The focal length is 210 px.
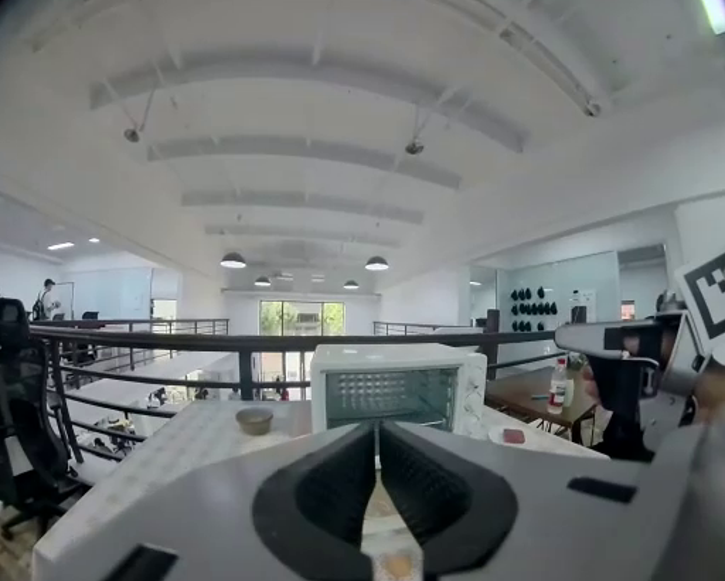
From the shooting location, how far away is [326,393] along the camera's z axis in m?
0.394

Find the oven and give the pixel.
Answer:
(390, 390)

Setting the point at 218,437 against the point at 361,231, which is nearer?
the point at 218,437

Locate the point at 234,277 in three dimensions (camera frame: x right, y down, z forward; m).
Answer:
(-4.092, -0.486, 6.316)

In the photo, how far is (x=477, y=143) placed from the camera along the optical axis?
2.591m

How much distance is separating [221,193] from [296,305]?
3.795m

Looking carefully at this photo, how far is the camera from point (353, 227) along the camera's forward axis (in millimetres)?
5336

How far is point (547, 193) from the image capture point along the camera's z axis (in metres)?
2.090

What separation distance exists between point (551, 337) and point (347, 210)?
4.293m

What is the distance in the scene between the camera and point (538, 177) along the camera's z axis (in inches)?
86.18

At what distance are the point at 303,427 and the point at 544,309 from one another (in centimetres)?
492.7

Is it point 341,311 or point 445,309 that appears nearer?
point 445,309

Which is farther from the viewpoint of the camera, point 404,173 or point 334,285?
point 334,285

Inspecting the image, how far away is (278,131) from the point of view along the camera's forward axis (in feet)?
8.657

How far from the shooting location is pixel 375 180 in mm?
3820

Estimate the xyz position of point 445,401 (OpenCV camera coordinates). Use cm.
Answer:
(21.6, 28.9, 48.8)

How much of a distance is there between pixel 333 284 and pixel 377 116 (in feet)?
16.344

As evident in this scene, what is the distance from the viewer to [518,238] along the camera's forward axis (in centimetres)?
255.1
